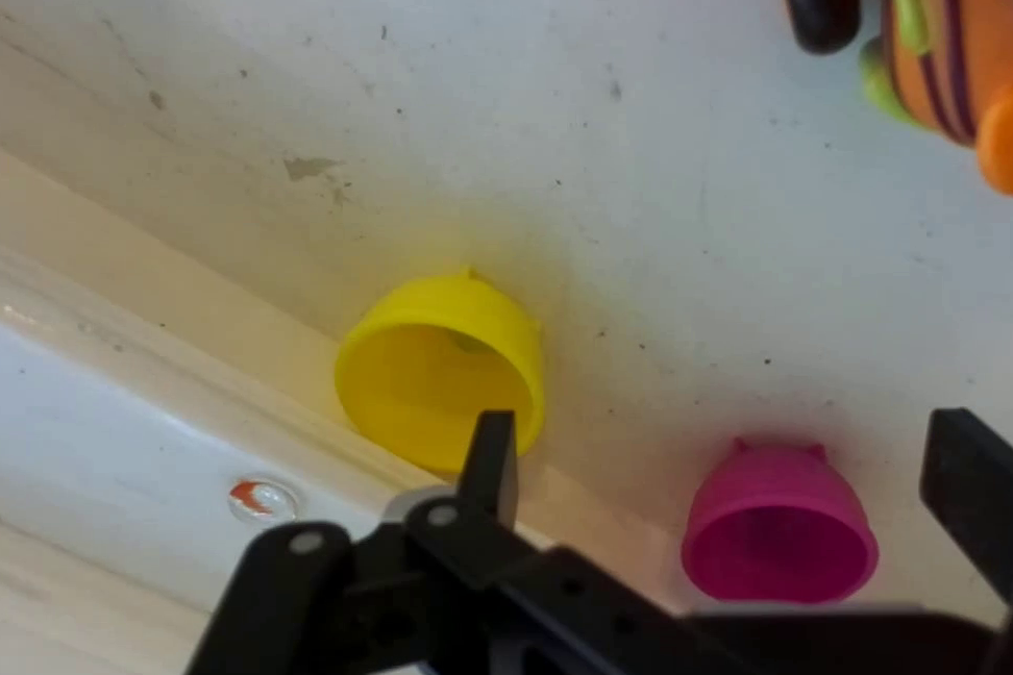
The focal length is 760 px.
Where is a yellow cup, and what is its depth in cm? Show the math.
Pixel: (439, 360)
Opposite edges: (338, 395), (541, 355)
Size in pixels = √((541 − 338)² + (395 − 355)²) = 207 px
Real size ≈ 5.9 cm
Depth = focal length × real size ÷ size in pixels = 760 × 5.9 ÷ 207 = 21.7 cm
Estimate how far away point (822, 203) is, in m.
0.20
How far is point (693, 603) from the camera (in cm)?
29.5
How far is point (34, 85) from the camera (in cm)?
20.4
